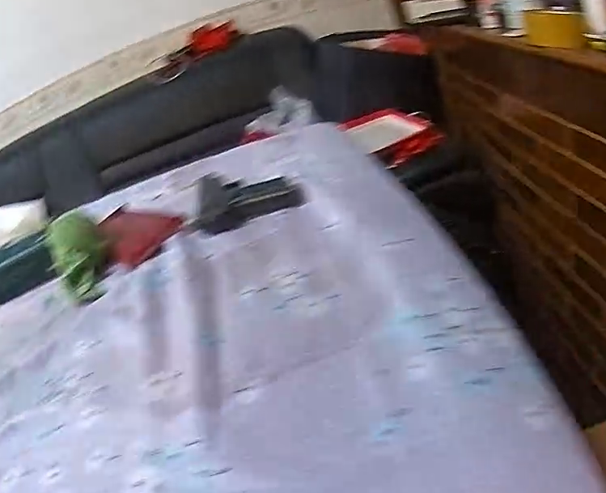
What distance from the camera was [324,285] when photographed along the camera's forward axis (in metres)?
0.39

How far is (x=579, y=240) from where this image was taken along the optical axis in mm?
751

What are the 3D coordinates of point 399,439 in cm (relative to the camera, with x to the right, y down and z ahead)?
(5.3, 9.6, 24.1)

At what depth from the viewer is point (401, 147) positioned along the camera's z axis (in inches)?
45.39

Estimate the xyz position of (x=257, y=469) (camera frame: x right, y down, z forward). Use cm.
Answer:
(-2.2, 11.8, 24.5)

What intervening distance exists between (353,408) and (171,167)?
1.38 metres

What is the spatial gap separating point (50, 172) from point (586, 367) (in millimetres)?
1607

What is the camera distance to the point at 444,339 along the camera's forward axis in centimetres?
29.5

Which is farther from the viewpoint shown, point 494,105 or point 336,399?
point 494,105

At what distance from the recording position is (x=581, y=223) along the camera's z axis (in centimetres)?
73.3

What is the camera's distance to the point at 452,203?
1.11 metres

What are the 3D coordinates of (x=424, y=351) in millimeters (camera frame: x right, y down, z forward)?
(75, 60, 292)

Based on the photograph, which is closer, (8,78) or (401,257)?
(401,257)

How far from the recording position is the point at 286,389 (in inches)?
11.62

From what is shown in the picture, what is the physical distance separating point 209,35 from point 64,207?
772 millimetres

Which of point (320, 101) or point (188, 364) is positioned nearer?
point (188, 364)

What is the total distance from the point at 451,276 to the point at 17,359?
39.7cm

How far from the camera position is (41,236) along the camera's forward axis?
550 millimetres

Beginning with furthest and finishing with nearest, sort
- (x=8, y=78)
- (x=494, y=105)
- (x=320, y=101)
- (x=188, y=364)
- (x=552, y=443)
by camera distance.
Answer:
(x=8, y=78) → (x=320, y=101) → (x=494, y=105) → (x=188, y=364) → (x=552, y=443)

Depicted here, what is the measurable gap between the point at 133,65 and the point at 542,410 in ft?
5.81

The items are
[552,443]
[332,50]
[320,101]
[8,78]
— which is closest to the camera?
[552,443]

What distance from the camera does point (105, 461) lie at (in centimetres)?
27.4

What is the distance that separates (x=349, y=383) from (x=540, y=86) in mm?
676
